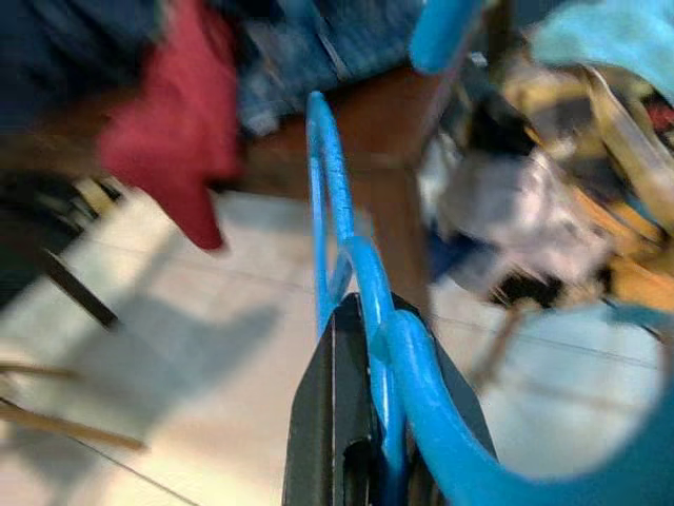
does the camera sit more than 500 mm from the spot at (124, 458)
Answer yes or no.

yes

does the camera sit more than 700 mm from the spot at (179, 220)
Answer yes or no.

no

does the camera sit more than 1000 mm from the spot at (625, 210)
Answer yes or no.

no

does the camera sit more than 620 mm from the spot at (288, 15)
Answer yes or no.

no

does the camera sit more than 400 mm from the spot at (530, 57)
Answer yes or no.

yes

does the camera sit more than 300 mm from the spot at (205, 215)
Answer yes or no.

yes

